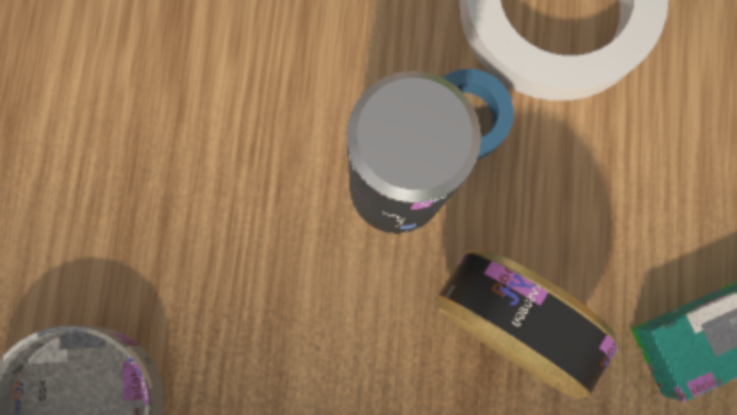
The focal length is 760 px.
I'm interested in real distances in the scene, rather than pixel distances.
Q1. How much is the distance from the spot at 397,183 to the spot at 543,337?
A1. 101 mm

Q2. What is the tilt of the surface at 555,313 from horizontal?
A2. 2°

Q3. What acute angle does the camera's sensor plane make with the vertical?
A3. 82°

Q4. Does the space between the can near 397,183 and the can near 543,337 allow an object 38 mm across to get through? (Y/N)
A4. N

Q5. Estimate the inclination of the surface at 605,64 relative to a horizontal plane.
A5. 0°

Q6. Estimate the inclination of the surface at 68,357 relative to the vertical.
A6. 90°

